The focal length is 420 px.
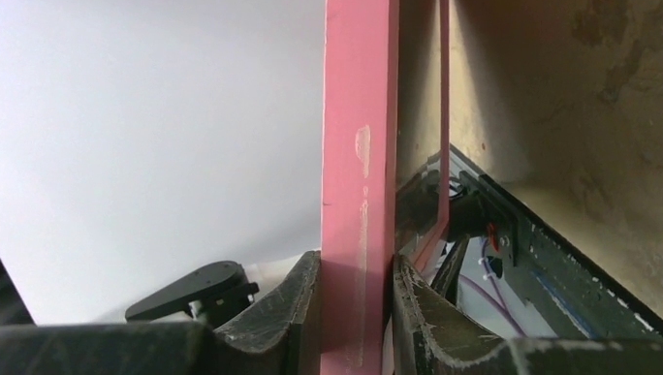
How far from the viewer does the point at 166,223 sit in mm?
883

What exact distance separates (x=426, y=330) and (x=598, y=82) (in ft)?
0.913

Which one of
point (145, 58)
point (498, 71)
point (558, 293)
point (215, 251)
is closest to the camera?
point (558, 293)

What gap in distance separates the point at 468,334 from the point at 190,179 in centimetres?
83.6

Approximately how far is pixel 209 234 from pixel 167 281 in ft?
0.479

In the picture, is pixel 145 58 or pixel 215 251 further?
pixel 215 251

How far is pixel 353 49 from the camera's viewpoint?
4.89 inches

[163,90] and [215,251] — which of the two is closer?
[163,90]

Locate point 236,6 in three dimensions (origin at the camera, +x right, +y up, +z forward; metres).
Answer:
(-0.165, 0.318, 0.752)

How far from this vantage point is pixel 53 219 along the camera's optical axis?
87.4cm

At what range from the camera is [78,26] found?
2.480 ft

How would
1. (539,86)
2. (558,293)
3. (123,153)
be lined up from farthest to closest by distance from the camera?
1. (123,153)
2. (558,293)
3. (539,86)

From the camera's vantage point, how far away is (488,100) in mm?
491

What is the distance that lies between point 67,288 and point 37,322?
11.2 centimetres

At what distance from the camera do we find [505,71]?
42.6 cm

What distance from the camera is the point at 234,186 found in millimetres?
861

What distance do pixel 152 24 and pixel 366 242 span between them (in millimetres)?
770

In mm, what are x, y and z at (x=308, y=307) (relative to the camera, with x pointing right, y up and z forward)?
(-5, -27, 96)

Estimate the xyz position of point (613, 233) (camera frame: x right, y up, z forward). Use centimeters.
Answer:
(20.8, -3.4, 29.3)

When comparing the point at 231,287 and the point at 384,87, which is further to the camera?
the point at 231,287

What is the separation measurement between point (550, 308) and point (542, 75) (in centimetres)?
24.8

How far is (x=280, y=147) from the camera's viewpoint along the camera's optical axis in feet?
2.750

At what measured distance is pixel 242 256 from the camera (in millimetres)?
910
